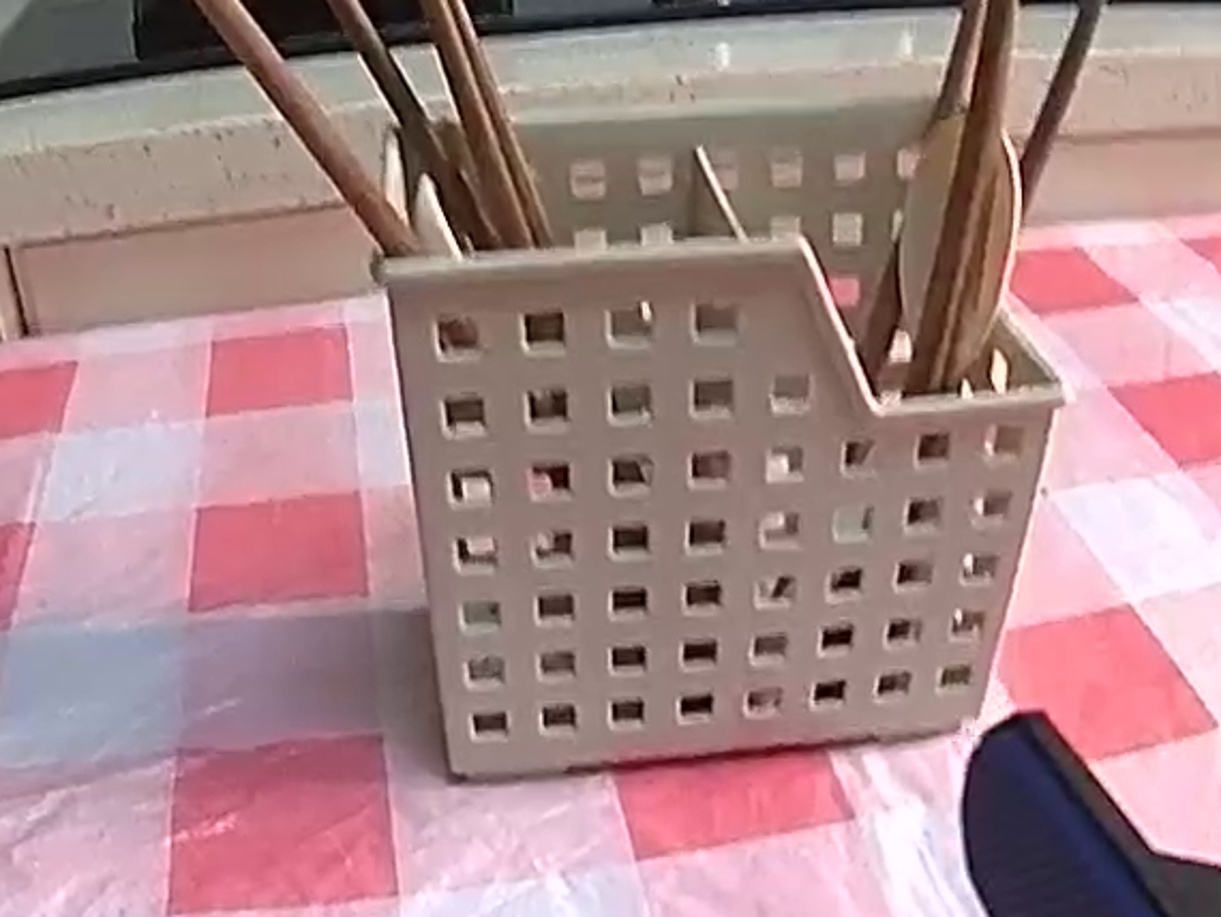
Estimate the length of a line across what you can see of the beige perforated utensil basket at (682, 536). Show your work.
Physical size ≈ 15.9 cm
Edge pixels: (701, 119), (760, 748)
Size in the image = sqrt((760 - 701)^2 + (748 - 119)^2) = 632 px
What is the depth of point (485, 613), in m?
0.300
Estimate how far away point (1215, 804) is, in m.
0.285
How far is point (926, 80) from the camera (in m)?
0.523
